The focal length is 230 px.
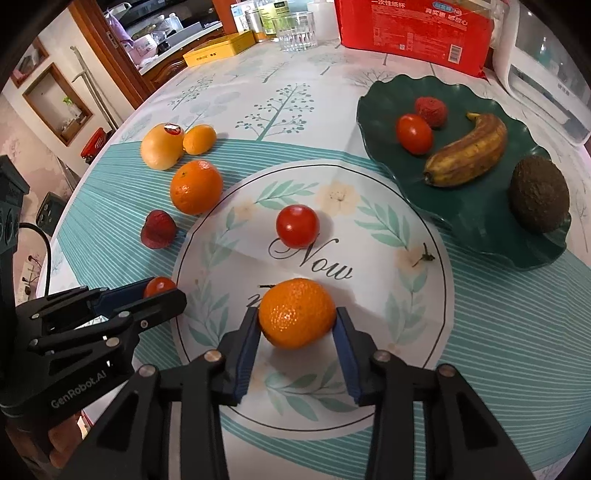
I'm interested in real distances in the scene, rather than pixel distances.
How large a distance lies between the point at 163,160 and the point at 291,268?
0.586 feet

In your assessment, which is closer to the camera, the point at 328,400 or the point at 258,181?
the point at 328,400

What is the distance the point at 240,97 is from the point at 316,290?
0.29m

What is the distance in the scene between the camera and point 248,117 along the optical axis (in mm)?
224

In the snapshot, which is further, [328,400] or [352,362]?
[328,400]

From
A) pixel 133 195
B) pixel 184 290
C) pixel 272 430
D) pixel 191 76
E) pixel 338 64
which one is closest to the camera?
pixel 272 430

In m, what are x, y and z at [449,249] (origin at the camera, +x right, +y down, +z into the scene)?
(0.106, -0.003, 0.131)

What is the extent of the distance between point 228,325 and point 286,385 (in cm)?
5.4

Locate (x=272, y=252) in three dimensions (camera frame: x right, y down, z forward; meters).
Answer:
(-0.017, -0.001, 0.154)

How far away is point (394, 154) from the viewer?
14.8 centimetres

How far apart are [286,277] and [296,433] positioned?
4.04 inches

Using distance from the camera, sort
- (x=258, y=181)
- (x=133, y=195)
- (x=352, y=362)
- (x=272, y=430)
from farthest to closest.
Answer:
(x=133, y=195) → (x=258, y=181) → (x=272, y=430) → (x=352, y=362)

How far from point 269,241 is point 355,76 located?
0.27 m

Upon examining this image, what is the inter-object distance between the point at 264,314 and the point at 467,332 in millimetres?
127

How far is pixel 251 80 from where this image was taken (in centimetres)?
27.2

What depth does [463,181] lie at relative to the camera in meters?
0.13

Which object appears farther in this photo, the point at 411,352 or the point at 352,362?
the point at 411,352

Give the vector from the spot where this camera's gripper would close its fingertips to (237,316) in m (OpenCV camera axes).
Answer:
(-0.040, 0.005, 0.012)

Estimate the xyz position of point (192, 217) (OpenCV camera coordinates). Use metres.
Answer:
(-0.090, -0.032, 0.180)

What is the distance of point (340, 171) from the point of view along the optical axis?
6.64 inches

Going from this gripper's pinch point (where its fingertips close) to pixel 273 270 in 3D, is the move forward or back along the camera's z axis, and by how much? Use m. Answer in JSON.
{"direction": "forward", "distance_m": 0.019}

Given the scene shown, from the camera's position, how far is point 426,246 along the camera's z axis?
0.14m

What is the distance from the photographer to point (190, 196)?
153mm

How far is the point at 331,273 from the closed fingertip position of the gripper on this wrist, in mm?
34

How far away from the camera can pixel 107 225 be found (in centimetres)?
20.8

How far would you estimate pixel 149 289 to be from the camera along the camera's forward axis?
13.3 centimetres

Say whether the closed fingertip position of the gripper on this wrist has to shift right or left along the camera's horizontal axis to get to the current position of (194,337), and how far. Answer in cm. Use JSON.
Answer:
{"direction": "left", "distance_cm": 7.3}
